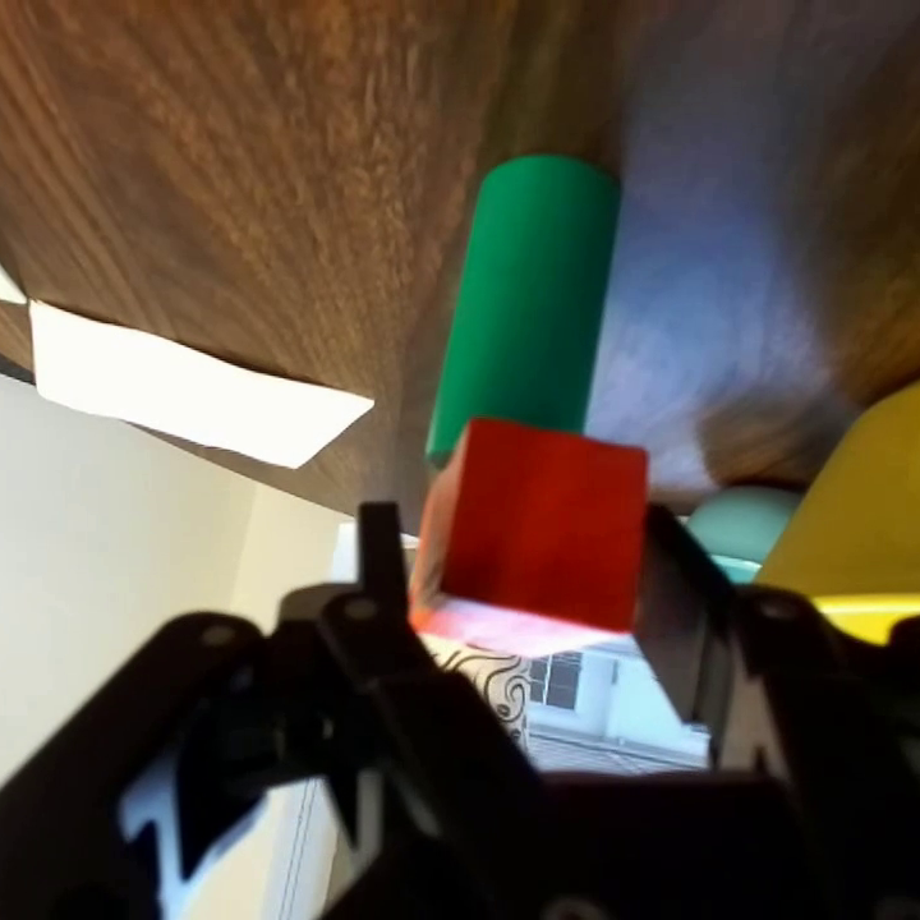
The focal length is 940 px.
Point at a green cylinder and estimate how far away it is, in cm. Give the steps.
Position in the image: (518, 368)
Opposite edges: (456, 303), (599, 330)
Size in the image = √((599 − 456)² + (330 − 303)²) = 146 px
True size ≈ 2.8 cm
Depth = focal length × true size ÷ size in the image = 940 × 2.8 ÷ 146 = 18.0 cm
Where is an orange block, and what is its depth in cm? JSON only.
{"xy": [534, 506], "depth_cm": 14.6}
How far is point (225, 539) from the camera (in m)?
1.699
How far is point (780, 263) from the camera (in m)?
0.201
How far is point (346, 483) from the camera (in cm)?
47.5
